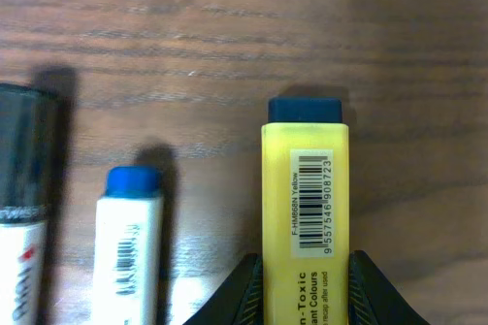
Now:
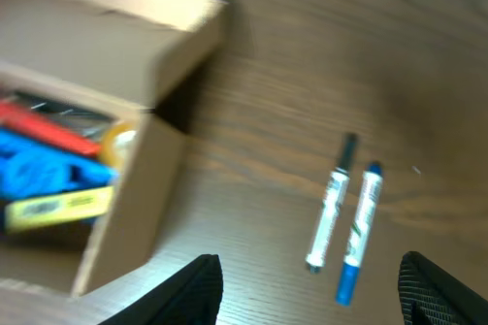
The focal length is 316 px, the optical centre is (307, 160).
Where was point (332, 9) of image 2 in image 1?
out of view
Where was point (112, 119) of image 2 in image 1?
out of view
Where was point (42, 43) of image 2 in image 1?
out of view
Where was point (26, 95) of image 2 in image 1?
out of view
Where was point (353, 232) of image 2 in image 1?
out of view
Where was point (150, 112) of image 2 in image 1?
out of view
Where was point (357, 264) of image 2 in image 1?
out of view
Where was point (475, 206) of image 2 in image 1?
out of view
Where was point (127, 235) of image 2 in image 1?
out of view
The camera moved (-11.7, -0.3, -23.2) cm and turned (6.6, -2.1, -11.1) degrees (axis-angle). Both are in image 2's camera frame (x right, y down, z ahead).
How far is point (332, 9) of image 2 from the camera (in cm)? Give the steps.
Same point in image 1: out of view, so can't triangulate
Depth by eye ≈ 35.0 cm
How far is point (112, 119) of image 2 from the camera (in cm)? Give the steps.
Same point in image 1: out of view, so can't triangulate
Depth by eye ≈ 30.4 cm
